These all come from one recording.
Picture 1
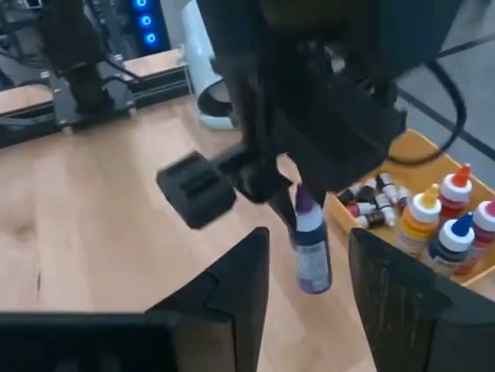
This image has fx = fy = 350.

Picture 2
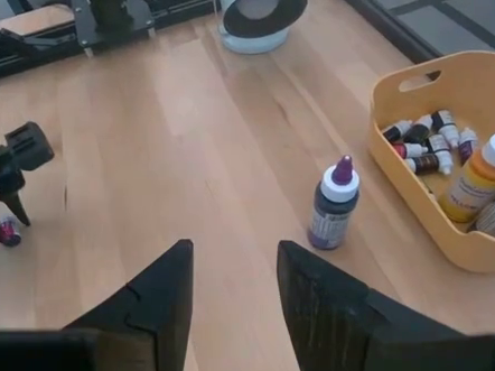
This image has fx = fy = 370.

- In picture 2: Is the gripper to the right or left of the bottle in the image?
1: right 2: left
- 2
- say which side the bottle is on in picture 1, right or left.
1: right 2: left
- 1
